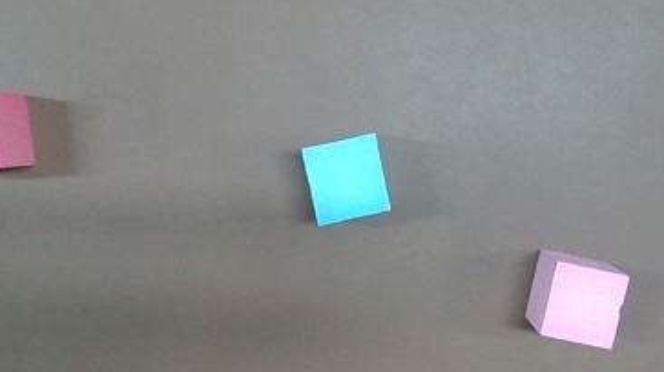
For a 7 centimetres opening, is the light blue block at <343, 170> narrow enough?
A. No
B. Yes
B. Yes
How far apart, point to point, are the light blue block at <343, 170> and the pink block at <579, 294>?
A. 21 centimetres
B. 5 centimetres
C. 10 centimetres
A. 21 centimetres
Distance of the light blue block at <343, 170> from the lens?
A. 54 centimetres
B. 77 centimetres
A. 54 centimetres
